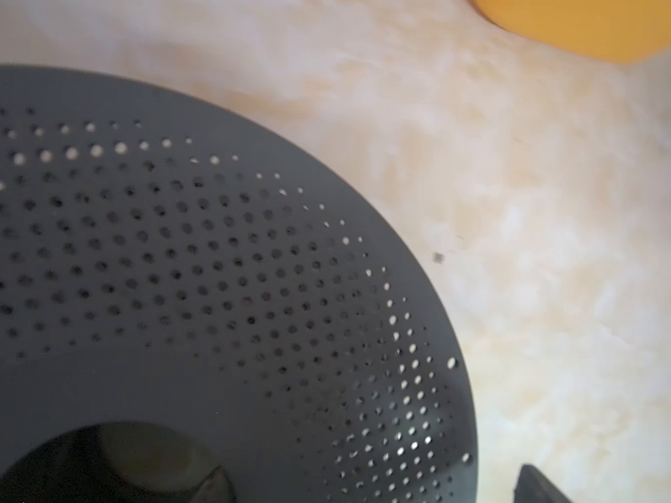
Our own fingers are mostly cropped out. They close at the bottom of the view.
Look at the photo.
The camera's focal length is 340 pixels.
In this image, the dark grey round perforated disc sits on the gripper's left.
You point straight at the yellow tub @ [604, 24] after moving 10.8 cm right and 12.0 cm up.
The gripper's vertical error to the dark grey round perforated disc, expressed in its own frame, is 5.8 cm up.
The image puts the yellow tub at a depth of 15.4 cm.
